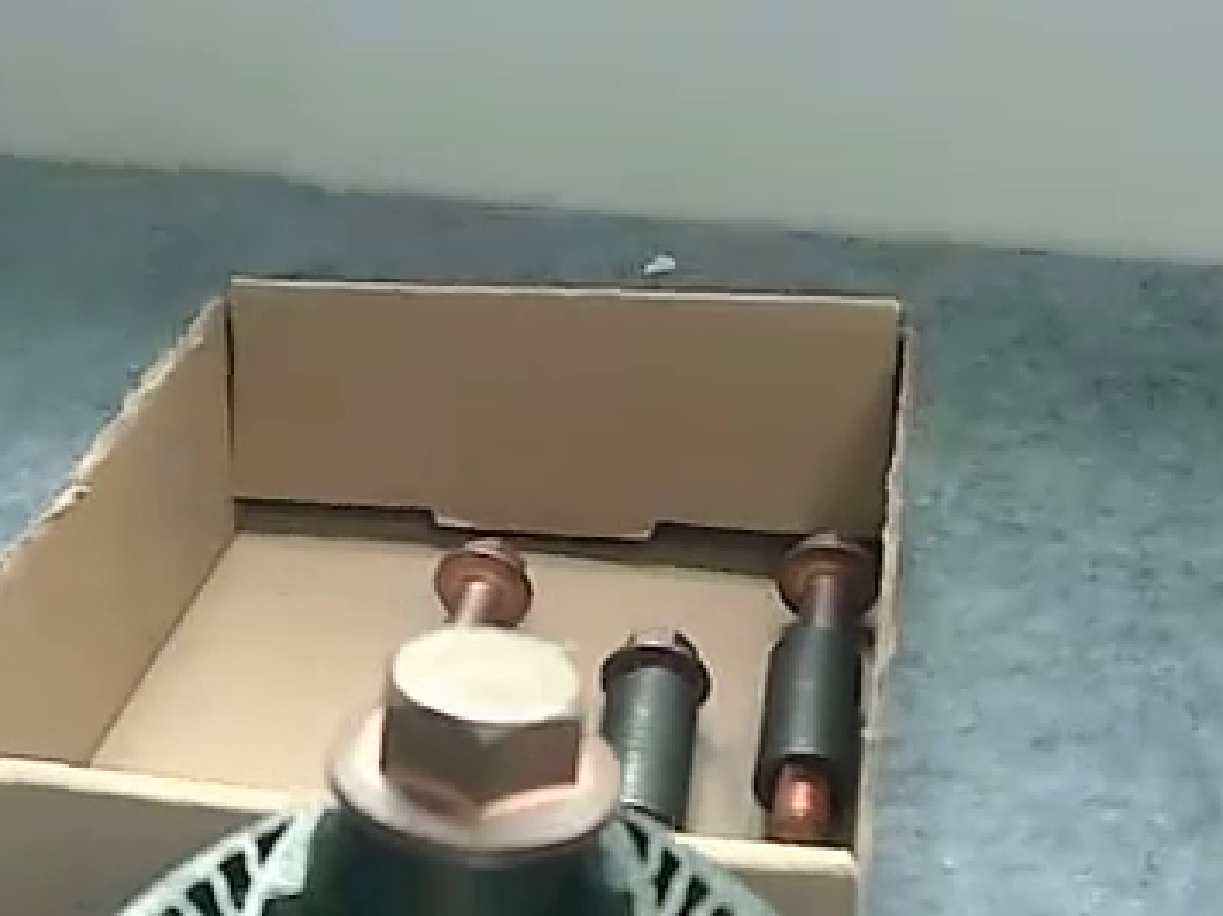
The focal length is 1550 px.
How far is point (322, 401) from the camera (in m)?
0.350
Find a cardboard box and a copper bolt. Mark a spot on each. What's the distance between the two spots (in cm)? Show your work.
Cardboard box: pixel (146, 680), depth ≈ 32.3 cm
Copper bolt: pixel (484, 583), depth ≈ 31.6 cm
Gap across the image ≈ 7.3 cm
Depth gap = 32.3 - 31.6 = 0.7 cm
Distance = √(gap across the image² + depth gap²) = √(7.3² + 0.7²) = 7.3 cm
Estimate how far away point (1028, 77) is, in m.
0.422
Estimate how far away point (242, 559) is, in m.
0.353
